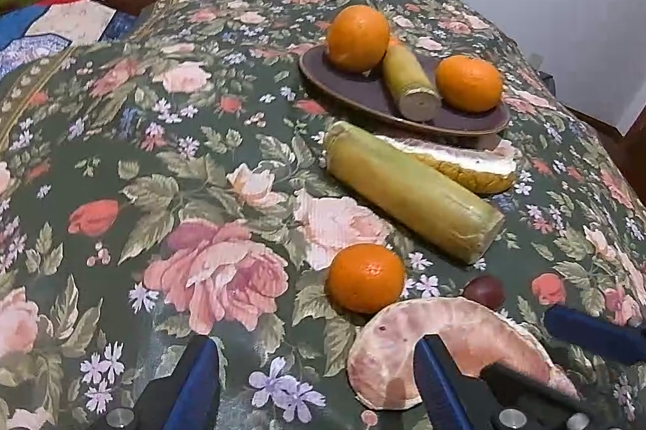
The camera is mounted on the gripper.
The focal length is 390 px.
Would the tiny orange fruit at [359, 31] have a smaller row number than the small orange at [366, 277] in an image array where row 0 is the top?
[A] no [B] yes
[B] yes

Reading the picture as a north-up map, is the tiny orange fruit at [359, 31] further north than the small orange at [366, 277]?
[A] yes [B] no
[A] yes

